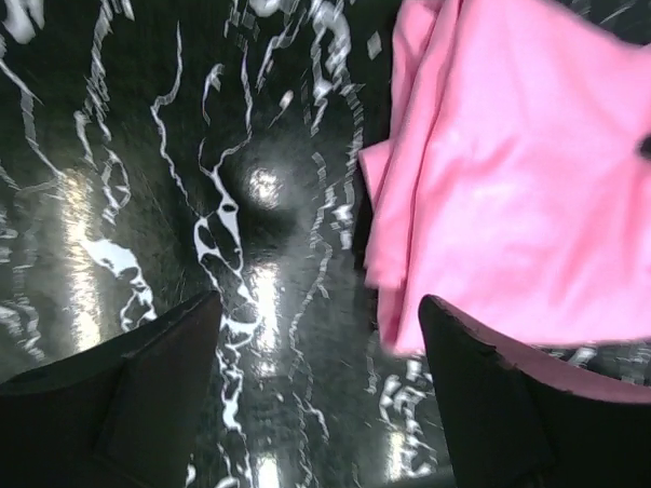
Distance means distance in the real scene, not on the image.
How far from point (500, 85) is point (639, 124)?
12.6cm

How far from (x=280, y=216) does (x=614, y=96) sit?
0.767ft

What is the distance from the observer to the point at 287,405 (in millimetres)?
262

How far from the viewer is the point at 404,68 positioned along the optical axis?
0.763 ft

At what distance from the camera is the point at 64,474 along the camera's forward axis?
0.213 ft

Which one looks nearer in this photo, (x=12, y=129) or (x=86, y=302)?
(x=12, y=129)

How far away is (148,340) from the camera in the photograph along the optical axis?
0.097 m

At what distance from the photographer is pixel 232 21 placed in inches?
8.26

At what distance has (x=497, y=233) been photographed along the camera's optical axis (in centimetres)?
25.3

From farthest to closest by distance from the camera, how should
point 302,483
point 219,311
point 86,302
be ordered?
1. point 302,483
2. point 86,302
3. point 219,311

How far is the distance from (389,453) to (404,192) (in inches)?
7.47

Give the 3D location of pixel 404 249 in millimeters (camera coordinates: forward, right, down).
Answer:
(232, 43, 3)

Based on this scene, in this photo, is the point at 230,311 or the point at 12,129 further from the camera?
the point at 230,311

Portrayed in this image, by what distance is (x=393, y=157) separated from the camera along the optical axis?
0.744 ft

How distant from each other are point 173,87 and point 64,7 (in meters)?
0.054

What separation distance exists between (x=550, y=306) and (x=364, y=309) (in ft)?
0.404

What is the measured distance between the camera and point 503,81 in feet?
0.776

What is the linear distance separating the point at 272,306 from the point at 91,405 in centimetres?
17.7

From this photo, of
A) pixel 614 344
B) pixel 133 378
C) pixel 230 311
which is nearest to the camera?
pixel 133 378

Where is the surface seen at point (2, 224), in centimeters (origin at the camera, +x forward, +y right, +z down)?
(19.5, -15.1, -0.9)

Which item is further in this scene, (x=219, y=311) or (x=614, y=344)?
(x=614, y=344)

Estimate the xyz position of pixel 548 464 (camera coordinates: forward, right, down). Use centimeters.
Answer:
(6.5, 3.5, 3.5)

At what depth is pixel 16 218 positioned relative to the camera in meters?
0.196
